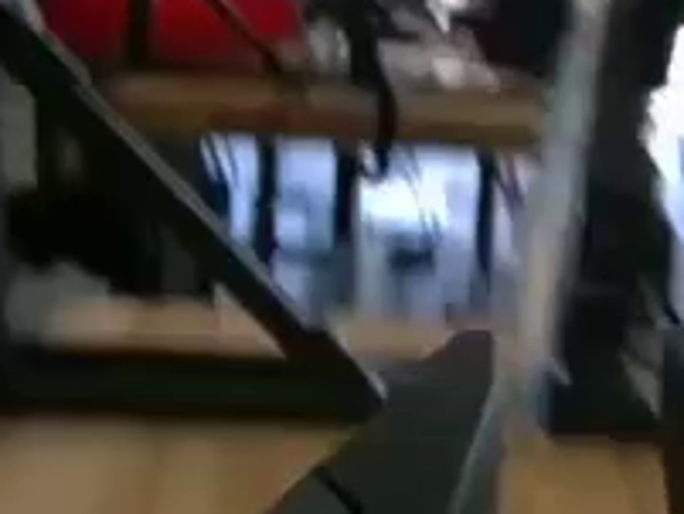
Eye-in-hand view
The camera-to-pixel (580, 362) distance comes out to 65 centimeters.
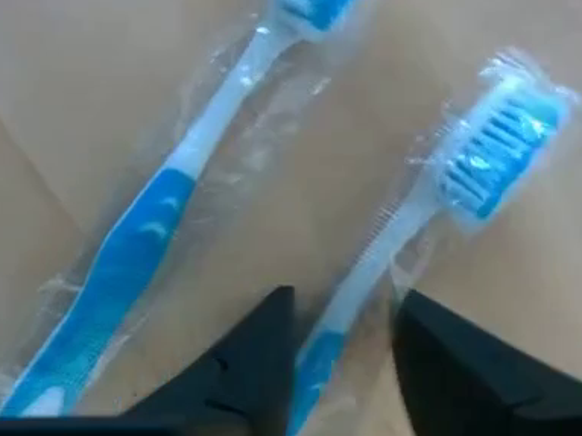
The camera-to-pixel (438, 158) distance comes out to 10 centimeters.
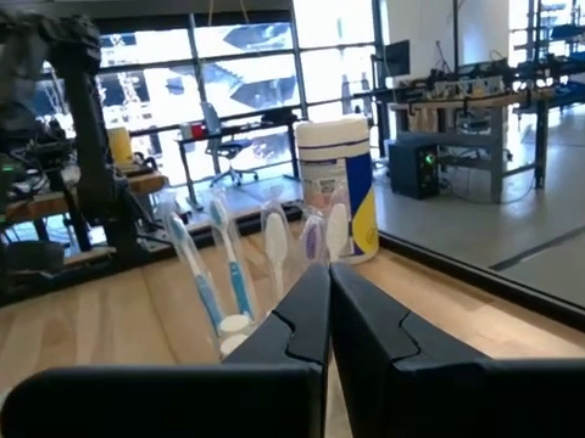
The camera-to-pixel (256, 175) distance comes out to 477 centimeters.
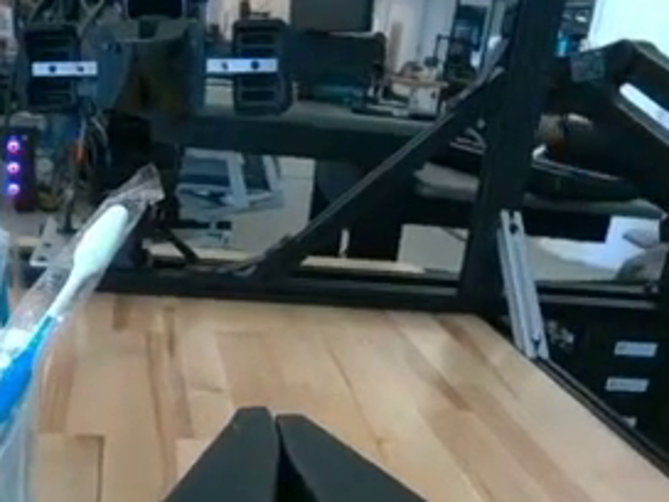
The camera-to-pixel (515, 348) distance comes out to 77 centimeters.
